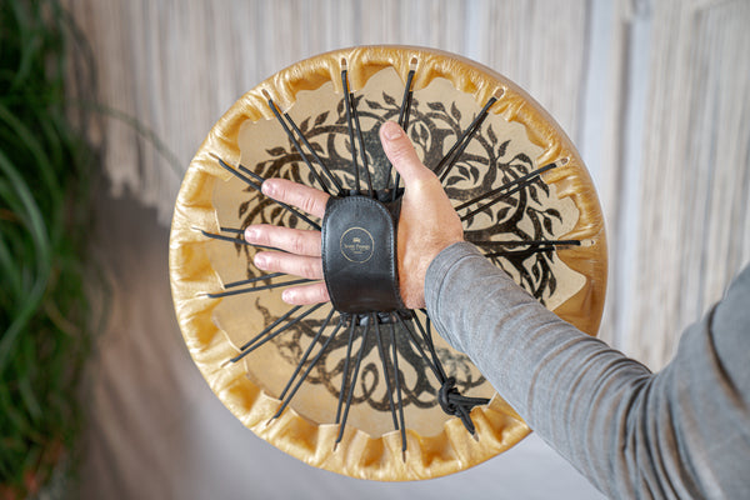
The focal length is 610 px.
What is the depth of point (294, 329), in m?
0.718
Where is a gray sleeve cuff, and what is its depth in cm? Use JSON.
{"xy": [453, 281], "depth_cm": 49.3}
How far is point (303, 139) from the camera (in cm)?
63.3
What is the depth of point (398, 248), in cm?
56.7
